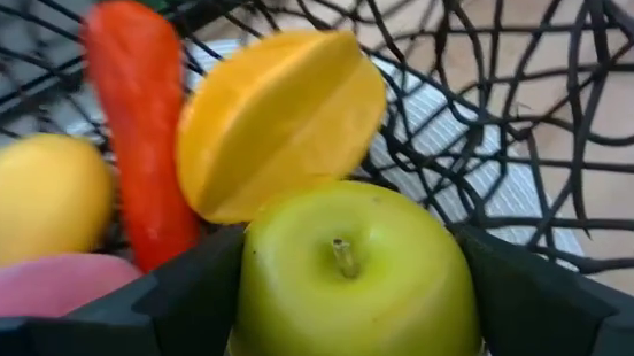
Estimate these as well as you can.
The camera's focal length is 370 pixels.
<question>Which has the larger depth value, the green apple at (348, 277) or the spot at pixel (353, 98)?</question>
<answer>spot at pixel (353, 98)</answer>
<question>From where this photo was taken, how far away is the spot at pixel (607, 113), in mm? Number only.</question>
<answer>265</answer>
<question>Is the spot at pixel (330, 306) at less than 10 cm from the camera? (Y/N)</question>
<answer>Y</answer>
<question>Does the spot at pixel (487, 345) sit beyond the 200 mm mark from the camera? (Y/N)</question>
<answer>N</answer>
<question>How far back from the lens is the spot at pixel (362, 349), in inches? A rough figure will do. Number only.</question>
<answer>3</answer>
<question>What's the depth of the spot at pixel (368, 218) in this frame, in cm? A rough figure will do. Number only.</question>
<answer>10</answer>
